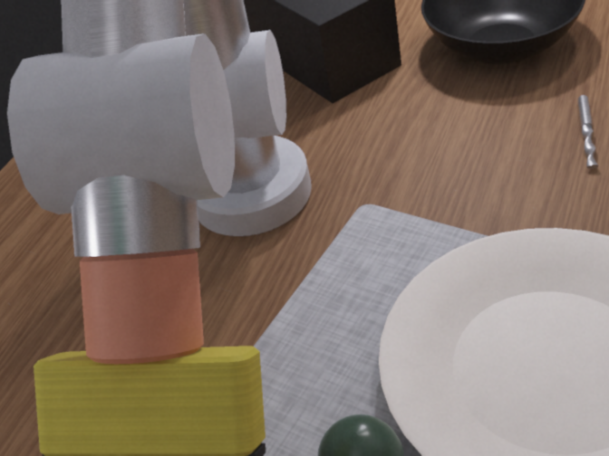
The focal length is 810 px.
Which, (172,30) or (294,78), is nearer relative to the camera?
(172,30)

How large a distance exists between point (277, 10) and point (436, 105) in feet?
0.658

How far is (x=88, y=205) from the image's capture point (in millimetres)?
422

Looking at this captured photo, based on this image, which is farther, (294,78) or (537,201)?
(294,78)

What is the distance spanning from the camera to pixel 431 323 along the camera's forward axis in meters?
0.620

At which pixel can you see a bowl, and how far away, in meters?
(499, 26), 0.927 meters

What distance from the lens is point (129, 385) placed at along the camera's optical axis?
434 mm

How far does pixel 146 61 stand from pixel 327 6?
0.464 metres

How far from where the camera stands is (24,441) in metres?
0.624

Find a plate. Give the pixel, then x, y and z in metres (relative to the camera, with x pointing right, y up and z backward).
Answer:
(553, 351), at (0.183, -0.091, -0.592)

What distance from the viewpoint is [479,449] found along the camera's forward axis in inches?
21.21

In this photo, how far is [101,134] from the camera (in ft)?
1.333

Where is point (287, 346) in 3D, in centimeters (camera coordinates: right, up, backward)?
(-1.3, -9.5, -64.3)

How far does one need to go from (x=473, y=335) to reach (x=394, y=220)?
151 mm

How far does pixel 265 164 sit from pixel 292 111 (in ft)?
0.551

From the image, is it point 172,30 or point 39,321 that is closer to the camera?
point 172,30

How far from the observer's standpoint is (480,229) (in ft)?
2.308

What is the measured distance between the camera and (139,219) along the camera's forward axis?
1.369 feet

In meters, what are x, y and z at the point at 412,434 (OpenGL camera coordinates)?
(0.073, -0.139, -0.542)
